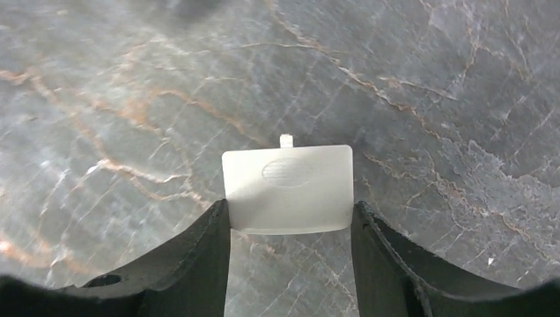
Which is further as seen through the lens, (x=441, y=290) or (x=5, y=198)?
(x=5, y=198)

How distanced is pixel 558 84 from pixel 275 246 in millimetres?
148

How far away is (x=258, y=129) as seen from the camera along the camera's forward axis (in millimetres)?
170

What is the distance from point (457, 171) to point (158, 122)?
13.8 cm

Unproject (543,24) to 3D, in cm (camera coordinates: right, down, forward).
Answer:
(11.4, -5.8, 15.9)

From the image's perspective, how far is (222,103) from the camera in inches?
6.62

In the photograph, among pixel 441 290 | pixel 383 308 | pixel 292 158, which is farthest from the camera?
pixel 292 158

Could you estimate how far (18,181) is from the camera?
17.7cm

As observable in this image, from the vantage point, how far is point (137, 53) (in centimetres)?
16.5

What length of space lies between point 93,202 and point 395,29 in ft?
0.510

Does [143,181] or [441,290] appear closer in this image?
[441,290]

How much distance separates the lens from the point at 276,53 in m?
0.164

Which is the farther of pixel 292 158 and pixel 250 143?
pixel 250 143

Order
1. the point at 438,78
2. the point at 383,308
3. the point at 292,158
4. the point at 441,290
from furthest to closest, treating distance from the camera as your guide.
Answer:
the point at 438,78
the point at 292,158
the point at 383,308
the point at 441,290

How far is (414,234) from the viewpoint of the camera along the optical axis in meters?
0.179

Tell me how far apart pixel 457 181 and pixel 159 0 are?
153 millimetres

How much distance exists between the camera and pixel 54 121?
0.171 m

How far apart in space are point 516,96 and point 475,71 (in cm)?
2.2

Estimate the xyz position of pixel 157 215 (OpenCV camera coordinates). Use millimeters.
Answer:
(-57, 26, 179)

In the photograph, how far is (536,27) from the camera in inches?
6.27

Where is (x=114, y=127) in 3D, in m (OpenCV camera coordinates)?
(-0.073, -0.014, 0.171)

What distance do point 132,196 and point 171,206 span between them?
0.059ft

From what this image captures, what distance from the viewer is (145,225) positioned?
0.180 m
